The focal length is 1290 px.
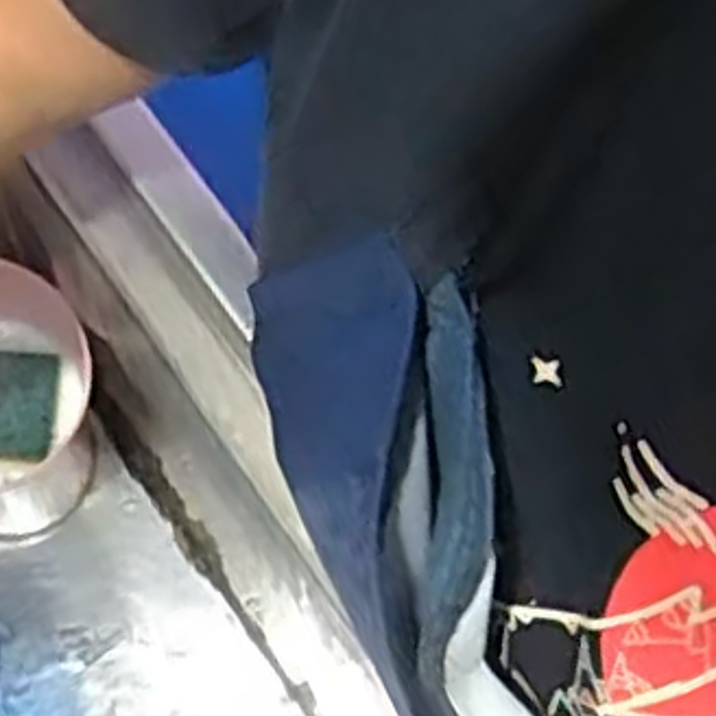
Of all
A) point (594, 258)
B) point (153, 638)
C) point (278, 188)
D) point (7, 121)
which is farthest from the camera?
point (153, 638)

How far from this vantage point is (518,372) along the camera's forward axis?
0.967ft

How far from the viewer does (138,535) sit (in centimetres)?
93.4

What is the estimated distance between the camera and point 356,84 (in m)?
0.291

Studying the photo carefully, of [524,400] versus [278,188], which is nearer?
[524,400]

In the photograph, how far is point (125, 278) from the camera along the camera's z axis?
1.864 ft

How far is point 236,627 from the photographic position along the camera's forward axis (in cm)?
91.7

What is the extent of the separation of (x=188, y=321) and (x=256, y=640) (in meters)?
0.423

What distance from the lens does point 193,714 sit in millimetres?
882

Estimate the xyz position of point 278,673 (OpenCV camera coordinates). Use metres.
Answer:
(-0.056, 0.225, 0.906)

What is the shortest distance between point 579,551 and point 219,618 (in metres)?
0.652

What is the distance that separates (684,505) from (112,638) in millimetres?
695

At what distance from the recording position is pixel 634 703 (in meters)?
0.297

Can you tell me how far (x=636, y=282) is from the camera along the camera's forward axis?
10.28 inches

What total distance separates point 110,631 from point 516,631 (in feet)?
2.062

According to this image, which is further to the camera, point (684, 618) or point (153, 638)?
point (153, 638)

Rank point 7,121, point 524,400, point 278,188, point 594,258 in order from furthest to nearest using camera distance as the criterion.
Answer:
1. point 7,121
2. point 278,188
3. point 524,400
4. point 594,258

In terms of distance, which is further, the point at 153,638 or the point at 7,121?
the point at 153,638

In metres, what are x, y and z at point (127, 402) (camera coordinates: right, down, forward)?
(-0.170, 0.033, 0.943)

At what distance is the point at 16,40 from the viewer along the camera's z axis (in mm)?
412

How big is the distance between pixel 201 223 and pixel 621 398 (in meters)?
0.307

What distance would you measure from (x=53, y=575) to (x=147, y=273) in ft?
1.398

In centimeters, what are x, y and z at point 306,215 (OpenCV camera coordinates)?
(-1.3, -3.5, 32.0)
